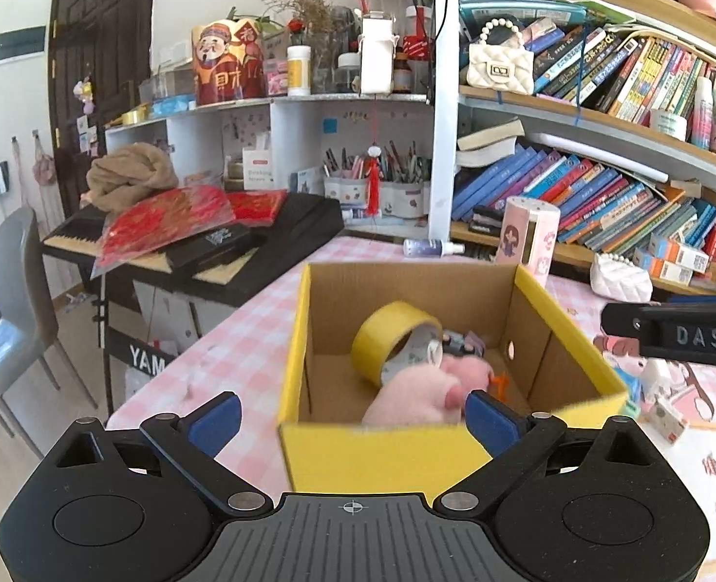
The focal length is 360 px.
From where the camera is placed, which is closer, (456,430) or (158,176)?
(456,430)

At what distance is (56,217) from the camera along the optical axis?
1755mm

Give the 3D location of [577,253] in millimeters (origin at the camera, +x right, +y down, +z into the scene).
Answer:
(449, -80, 644)

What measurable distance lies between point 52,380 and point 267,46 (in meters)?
1.66

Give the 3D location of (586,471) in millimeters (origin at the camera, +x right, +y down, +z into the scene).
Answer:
(49, 38, 59)

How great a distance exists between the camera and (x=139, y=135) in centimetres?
105.4

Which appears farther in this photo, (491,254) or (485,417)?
(491,254)

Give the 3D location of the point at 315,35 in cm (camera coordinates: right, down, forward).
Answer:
(-10.1, -62.6, 72.4)

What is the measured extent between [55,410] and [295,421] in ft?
5.58

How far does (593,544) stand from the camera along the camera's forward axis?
0.04m

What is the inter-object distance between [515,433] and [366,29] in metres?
0.67

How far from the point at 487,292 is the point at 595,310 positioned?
0.29 meters

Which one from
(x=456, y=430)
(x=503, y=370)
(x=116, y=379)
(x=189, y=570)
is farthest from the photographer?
(x=116, y=379)

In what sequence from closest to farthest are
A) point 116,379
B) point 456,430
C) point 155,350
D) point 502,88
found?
1. point 456,430
2. point 502,88
3. point 155,350
4. point 116,379

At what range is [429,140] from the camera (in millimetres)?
885

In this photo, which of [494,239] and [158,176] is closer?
[494,239]

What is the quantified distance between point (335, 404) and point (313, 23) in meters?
0.84

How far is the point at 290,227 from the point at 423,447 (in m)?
0.57

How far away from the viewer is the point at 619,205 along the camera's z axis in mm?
602

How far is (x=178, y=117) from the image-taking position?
36.53 inches

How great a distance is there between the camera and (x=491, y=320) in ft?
1.35

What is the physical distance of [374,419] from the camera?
274 millimetres

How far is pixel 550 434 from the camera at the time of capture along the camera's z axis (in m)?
0.08
